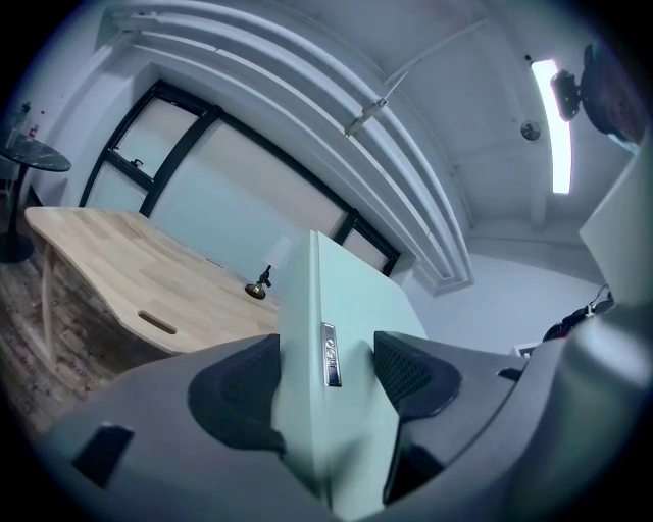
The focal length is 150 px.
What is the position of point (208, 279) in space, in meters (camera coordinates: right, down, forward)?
(-0.545, 0.086, 0.611)

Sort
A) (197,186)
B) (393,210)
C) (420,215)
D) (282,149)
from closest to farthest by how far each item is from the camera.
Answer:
(197,186) → (282,149) → (420,215) → (393,210)

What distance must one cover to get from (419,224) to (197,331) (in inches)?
70.92

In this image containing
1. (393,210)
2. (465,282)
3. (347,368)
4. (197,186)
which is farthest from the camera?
(465,282)

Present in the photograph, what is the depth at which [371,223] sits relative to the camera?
160.4 centimetres

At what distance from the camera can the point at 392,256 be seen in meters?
1.86

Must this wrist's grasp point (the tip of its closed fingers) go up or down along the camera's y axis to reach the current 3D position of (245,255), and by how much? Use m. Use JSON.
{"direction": "up", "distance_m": 0.104}

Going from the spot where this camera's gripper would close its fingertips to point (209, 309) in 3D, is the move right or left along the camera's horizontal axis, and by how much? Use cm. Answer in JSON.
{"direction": "left", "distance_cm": 41.4}

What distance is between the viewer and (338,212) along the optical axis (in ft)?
4.98

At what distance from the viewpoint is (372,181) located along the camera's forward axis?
4.055 feet

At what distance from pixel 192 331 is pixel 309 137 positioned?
1297mm

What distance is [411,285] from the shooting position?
1818 mm

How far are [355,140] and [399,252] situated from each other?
142.4cm

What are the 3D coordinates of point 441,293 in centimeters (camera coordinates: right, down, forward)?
(180.8, 50.2, 207.8)

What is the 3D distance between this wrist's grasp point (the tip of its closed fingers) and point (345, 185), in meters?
1.28

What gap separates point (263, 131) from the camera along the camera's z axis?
3.175 ft

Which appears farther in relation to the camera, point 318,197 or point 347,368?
point 318,197

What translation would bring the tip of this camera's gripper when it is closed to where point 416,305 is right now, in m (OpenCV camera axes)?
(1.275, 0.574, 1.856)

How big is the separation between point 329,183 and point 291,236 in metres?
0.59

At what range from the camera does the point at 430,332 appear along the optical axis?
191.0 cm

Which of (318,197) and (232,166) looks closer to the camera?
(232,166)

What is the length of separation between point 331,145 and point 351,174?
0.944 feet

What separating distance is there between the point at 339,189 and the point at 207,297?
1.26 m

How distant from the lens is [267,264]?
131.9 cm

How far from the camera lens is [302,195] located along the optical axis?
4.373ft

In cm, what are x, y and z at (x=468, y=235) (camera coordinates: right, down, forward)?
(249.3, -46.3, 211.6)
